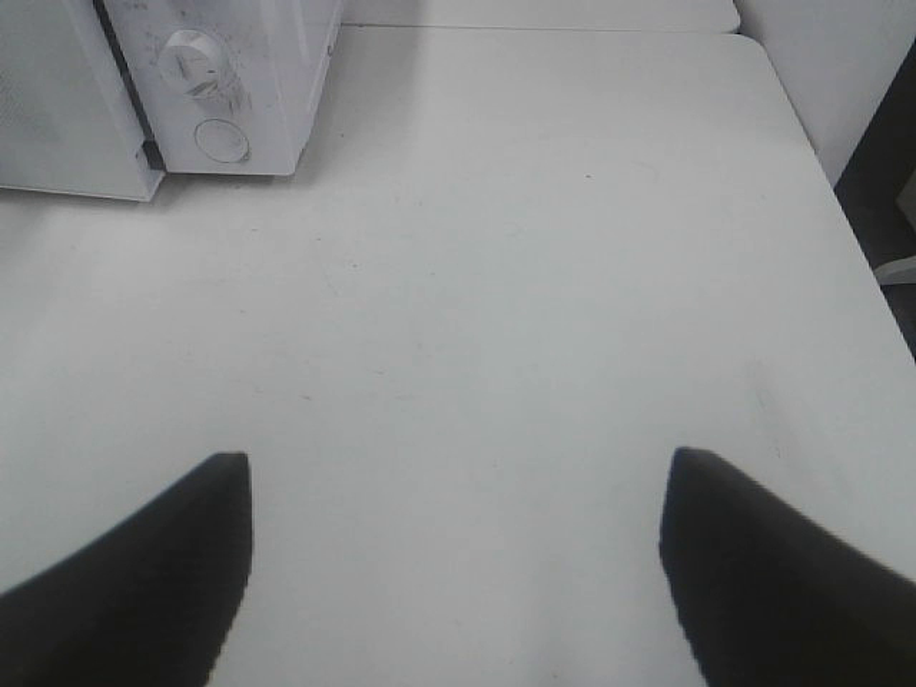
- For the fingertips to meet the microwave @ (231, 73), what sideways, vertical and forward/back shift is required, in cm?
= left 13.6; up 5.3; forward 38.4
